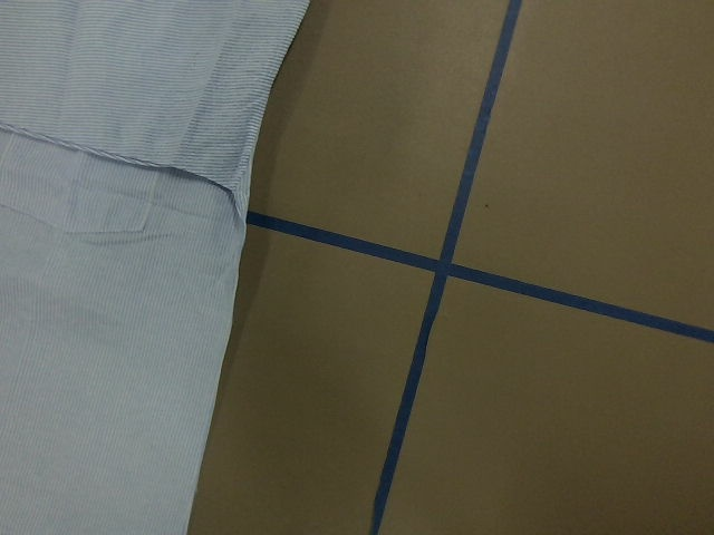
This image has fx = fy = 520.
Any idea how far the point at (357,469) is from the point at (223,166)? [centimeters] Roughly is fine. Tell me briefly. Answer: Straight line: 26 cm.
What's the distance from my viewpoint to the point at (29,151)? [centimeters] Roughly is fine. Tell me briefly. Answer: 39 cm or so.
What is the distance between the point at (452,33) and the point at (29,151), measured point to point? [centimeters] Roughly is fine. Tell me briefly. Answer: approx 34 cm
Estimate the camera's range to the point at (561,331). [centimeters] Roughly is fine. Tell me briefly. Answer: 41 cm, roughly.
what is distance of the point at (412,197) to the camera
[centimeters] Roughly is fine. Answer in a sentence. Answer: It's roughly 41 cm from the lens.
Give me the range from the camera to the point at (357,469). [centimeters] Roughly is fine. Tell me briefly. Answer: Somewhere near 41 cm.
